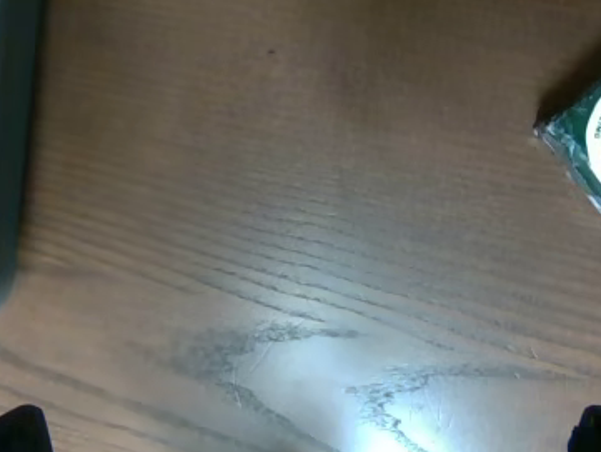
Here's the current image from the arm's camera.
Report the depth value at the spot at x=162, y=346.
Around 0.294m.
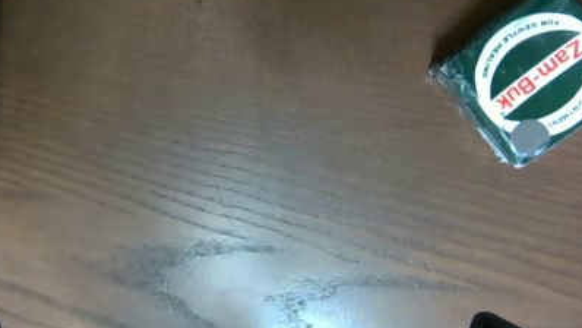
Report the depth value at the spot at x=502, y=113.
Around 0.235m.
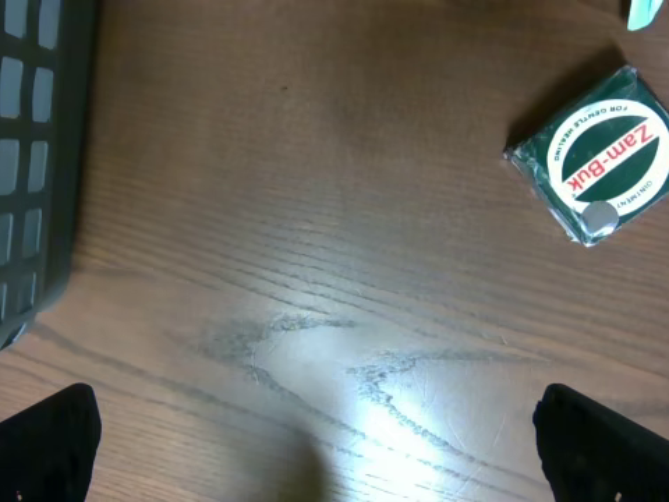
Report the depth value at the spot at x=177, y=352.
Around 0.295m.
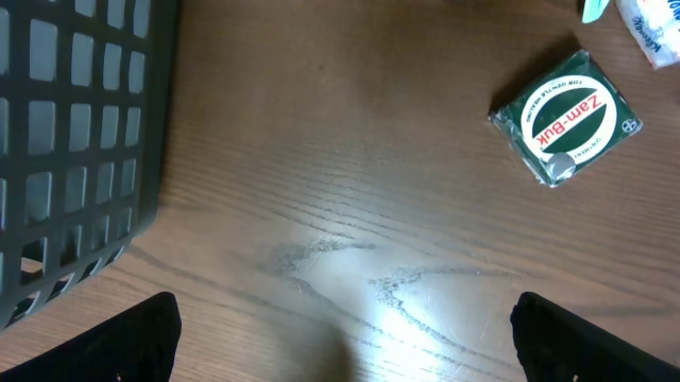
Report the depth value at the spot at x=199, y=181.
Around 0.294m.
